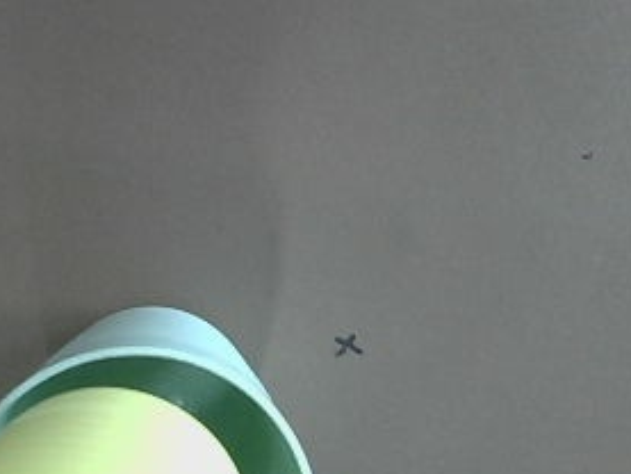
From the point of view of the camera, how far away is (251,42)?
0.290 meters

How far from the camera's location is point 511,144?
0.302 m

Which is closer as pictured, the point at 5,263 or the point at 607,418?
the point at 5,263

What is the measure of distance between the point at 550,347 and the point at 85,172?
14.1 cm

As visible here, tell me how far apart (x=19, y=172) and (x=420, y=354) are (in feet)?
0.411

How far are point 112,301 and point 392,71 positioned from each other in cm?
10.2

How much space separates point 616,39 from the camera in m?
0.300

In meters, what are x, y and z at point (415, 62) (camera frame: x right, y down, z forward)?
(0.027, -0.048, 0.295)

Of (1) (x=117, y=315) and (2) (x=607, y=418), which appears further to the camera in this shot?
(2) (x=607, y=418)

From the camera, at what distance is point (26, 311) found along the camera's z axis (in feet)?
0.968

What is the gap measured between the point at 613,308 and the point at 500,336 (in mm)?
33

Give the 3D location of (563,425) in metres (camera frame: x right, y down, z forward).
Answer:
(0.070, 0.053, 0.317)

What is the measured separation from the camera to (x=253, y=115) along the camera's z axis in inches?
11.53

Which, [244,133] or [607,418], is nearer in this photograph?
[244,133]

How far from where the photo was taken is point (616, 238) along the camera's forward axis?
0.309 m

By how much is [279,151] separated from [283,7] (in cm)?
4.0

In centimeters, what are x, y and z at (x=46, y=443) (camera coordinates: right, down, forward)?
(-4.5, 3.5, 17.6)

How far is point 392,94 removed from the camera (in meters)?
0.296

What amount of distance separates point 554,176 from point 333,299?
7.0 centimetres

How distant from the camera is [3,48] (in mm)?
283

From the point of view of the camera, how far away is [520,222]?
0.306 metres
